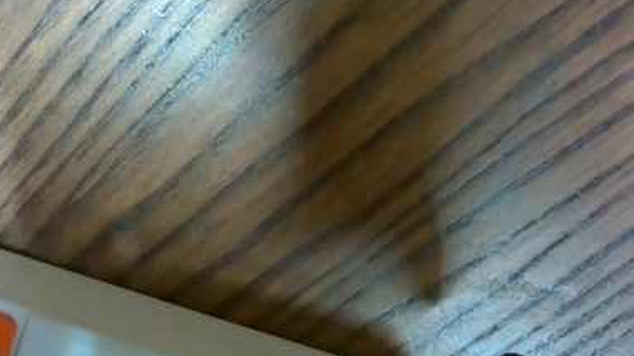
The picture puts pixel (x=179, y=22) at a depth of 9.7 centimeters.
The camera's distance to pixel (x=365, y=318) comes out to 11.8 centimeters.
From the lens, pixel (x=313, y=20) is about 9.8 centimeters away.
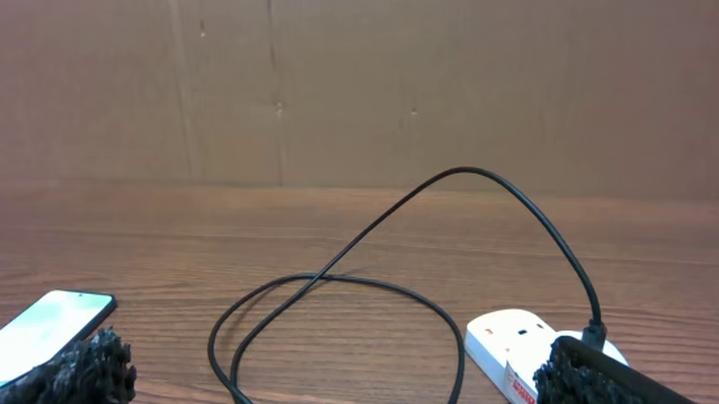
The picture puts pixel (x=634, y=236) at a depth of 50.5 centimeters.
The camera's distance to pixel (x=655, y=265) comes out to 45.2 centimeters.
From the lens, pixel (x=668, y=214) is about 55.6 centimeters away.
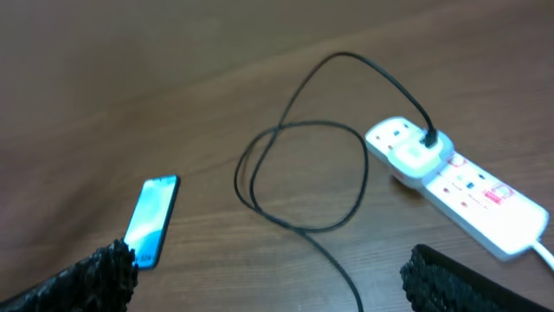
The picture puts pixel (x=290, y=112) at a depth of 50.9 centimeters.
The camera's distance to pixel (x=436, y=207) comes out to 32.9 centimeters.
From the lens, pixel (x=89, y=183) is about 57.9 centimeters away.
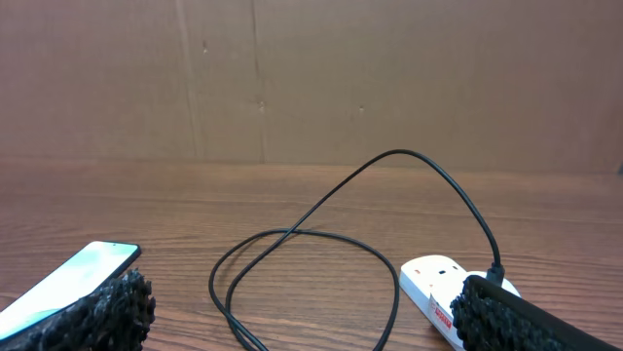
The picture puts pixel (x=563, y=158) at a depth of 57.1 centimeters.
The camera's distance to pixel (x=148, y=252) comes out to 40.2 centimeters.
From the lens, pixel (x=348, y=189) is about 54.1 centimeters away.
